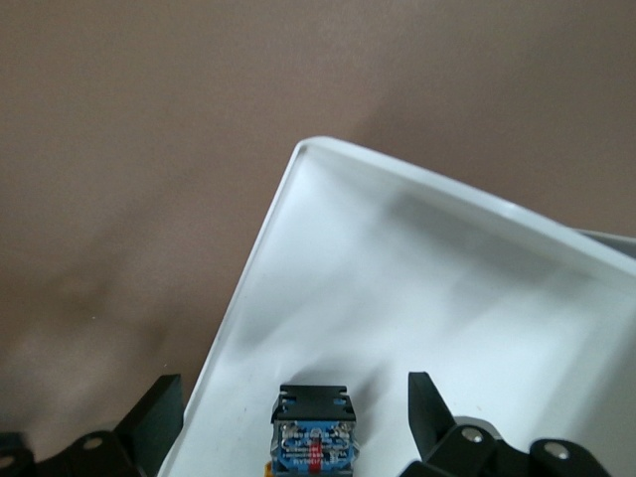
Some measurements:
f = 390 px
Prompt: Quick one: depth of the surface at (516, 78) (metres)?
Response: 0.245 metres.

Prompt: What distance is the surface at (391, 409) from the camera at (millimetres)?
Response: 188 millimetres.

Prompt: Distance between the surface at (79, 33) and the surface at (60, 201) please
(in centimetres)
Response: 10.0 centimetres.

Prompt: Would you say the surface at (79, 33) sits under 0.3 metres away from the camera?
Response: Yes.

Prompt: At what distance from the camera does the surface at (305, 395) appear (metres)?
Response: 0.174 metres.

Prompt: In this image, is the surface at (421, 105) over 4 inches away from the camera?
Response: Yes.

